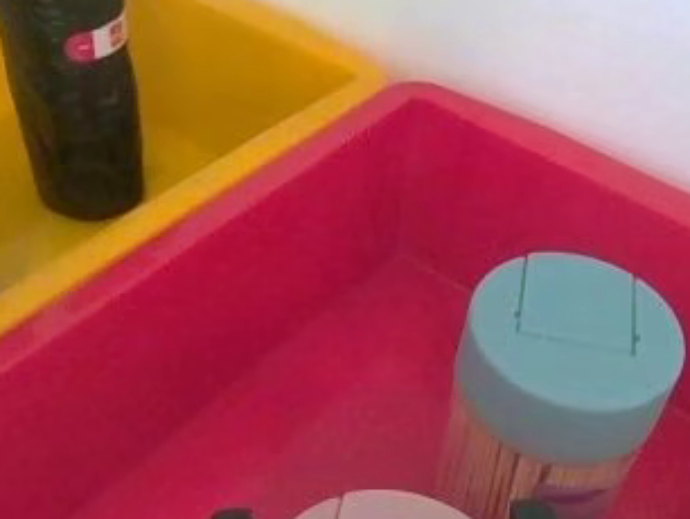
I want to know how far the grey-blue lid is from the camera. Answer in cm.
19.3

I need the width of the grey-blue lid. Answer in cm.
4.5

